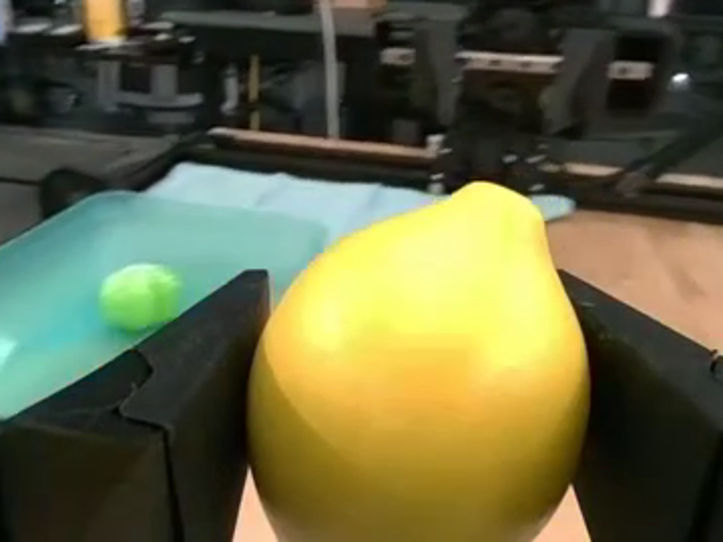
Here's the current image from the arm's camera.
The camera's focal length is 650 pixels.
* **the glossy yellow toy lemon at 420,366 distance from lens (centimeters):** 7.0
